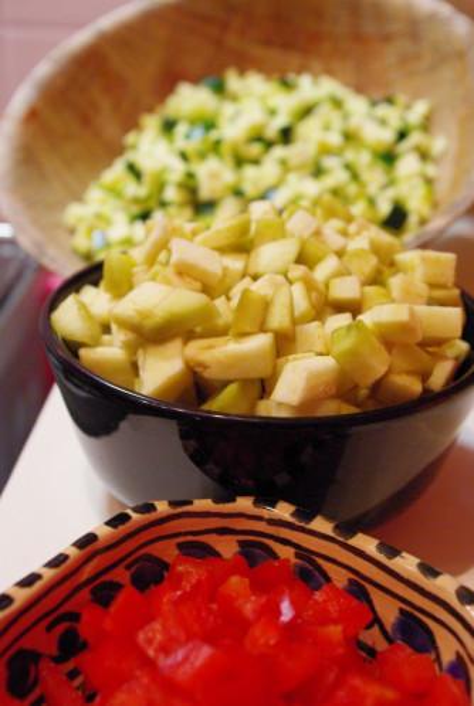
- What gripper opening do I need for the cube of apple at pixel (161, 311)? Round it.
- 2 centimetres
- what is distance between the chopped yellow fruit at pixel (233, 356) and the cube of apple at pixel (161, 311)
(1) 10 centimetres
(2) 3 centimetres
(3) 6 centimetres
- 2
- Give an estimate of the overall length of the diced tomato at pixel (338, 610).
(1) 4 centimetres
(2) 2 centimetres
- 2
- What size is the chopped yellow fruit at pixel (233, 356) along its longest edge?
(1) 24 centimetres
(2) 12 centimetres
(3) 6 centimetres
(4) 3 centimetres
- 4
